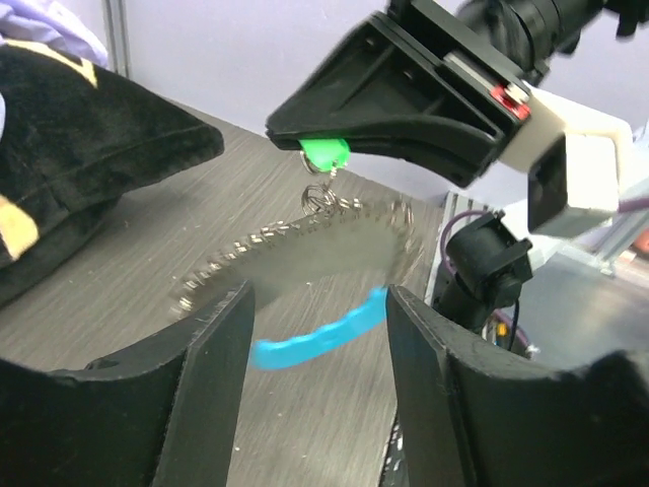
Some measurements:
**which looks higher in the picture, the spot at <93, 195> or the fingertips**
The spot at <93, 195> is higher in the picture.

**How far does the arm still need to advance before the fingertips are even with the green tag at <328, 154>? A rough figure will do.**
The approach-axis offset between the TCP and the green tag at <328, 154> is 9 centimetres.

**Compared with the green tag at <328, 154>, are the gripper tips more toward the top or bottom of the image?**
The gripper tips are nearer the bottom of the image than the green tag at <328, 154>.

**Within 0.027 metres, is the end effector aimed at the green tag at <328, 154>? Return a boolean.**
true

